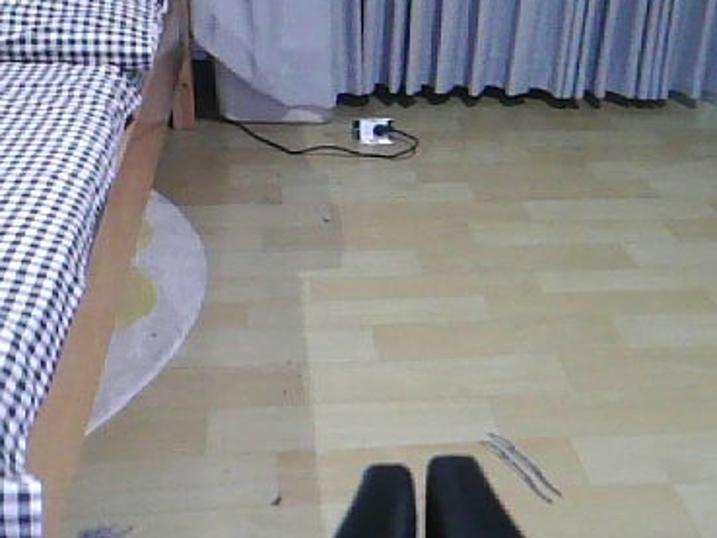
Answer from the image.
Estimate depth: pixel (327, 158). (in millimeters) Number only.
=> 2678
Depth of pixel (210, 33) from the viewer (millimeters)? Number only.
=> 2710
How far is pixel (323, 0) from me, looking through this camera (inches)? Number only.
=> 107.9
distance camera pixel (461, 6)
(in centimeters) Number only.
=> 295.4
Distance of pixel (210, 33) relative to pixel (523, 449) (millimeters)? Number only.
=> 1620
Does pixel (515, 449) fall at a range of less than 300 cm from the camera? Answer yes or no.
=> yes
